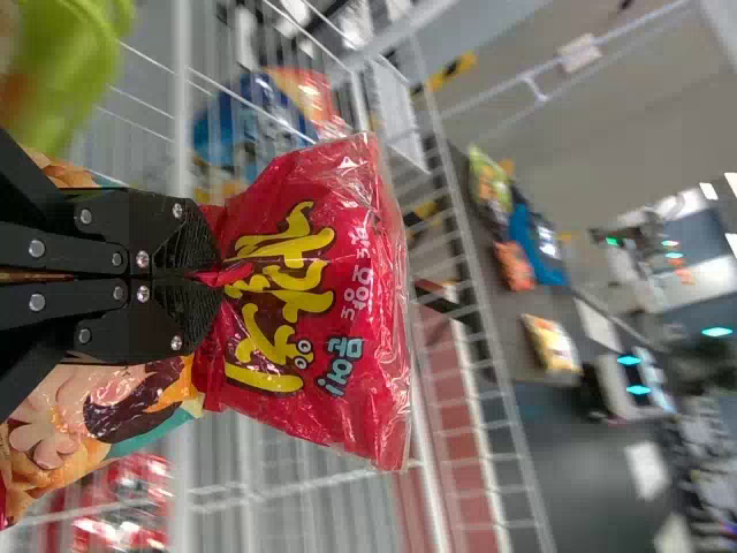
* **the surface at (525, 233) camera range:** 154.1 centimetres
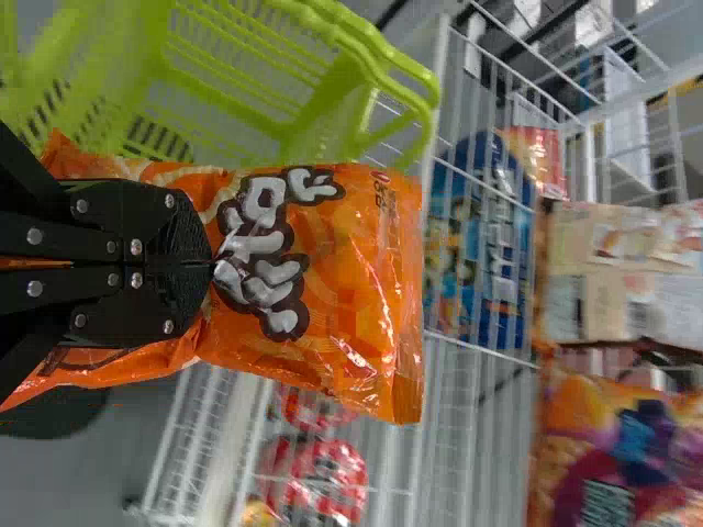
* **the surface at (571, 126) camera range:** 56.0 centimetres
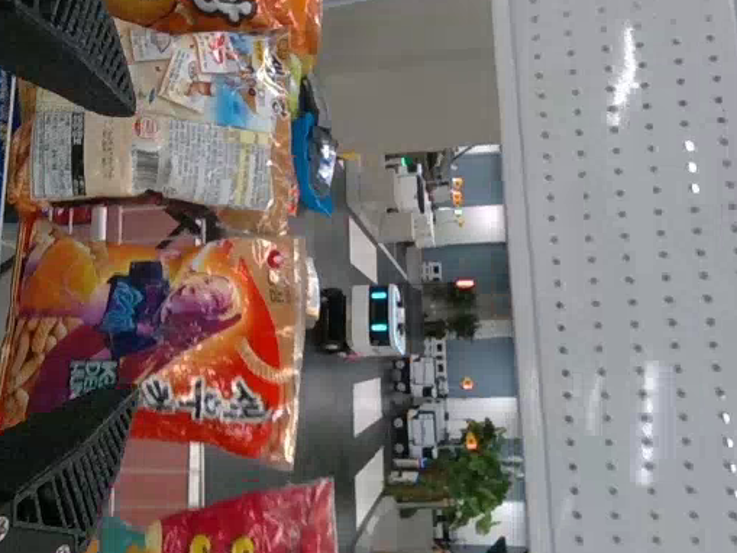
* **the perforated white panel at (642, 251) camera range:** 40.2 centimetres
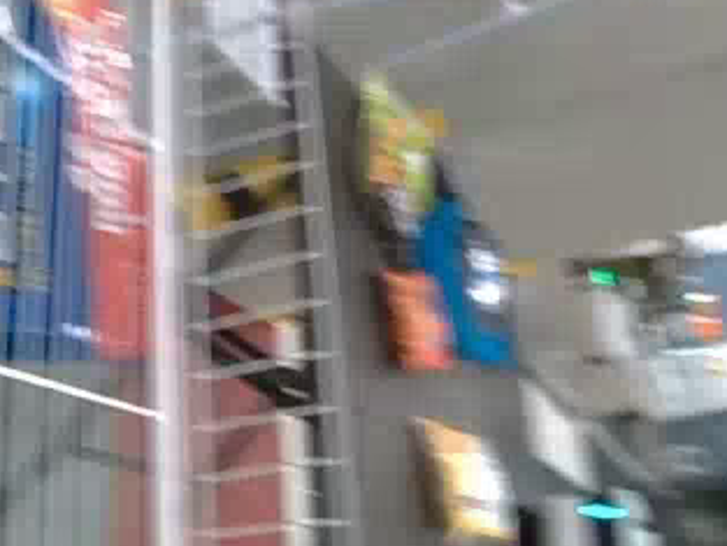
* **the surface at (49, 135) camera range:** 48.3 centimetres
